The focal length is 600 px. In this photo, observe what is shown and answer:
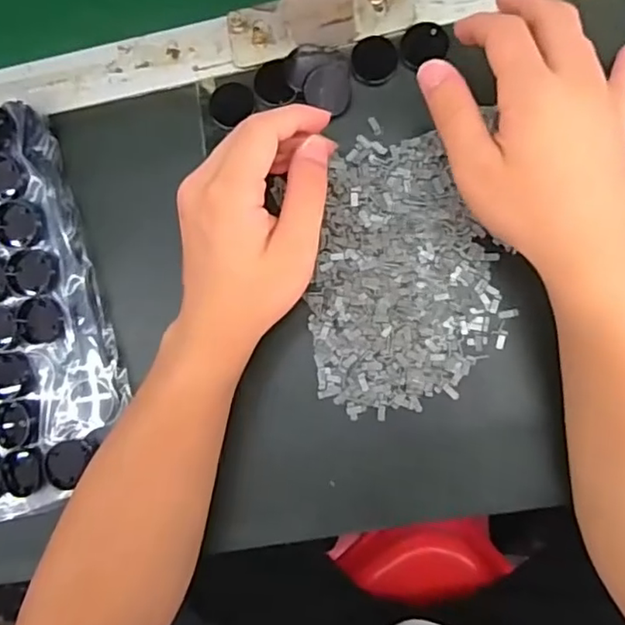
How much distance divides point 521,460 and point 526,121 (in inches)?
7.90

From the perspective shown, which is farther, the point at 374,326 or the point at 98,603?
the point at 374,326

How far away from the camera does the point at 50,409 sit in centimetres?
38.2

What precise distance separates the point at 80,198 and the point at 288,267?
6.74 inches

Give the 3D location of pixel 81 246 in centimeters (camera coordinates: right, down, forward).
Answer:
(-15.3, -4.4, 40.0)

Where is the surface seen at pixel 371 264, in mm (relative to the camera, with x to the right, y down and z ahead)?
(37, -31, 380)

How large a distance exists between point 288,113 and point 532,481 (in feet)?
0.852

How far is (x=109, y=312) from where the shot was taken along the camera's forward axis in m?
0.403

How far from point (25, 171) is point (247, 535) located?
272 mm

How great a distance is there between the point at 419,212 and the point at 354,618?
16.22 inches

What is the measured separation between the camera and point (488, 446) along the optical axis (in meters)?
0.377

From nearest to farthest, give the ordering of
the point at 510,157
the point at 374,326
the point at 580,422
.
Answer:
1. the point at 510,157
2. the point at 580,422
3. the point at 374,326

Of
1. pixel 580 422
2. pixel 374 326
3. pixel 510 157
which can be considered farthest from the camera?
pixel 374 326

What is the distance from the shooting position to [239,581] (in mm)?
557

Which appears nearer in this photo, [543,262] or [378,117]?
[543,262]

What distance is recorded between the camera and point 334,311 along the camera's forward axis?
1.248 feet

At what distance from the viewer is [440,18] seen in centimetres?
38.0

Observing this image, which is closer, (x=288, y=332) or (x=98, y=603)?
(x=98, y=603)

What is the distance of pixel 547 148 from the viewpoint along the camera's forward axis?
11.46 inches

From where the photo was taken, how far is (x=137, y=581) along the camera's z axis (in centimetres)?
33.7

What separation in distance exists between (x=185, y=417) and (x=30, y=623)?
0.139m

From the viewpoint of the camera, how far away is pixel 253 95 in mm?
390

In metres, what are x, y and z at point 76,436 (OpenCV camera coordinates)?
(-0.150, 0.078, 0.383)
